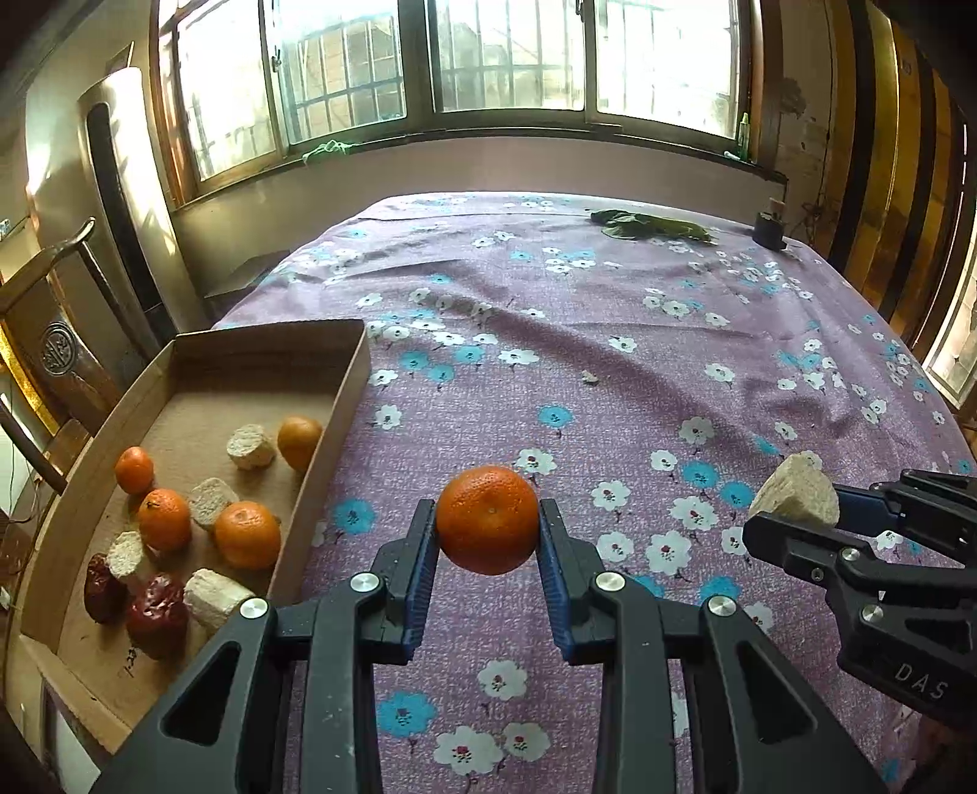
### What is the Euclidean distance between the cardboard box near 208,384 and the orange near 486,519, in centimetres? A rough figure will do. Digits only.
29

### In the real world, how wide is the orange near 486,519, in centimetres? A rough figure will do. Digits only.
3

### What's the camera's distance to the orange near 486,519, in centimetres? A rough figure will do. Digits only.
10

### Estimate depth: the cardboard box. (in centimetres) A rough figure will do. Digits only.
25

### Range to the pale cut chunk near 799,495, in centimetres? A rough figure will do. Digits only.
10

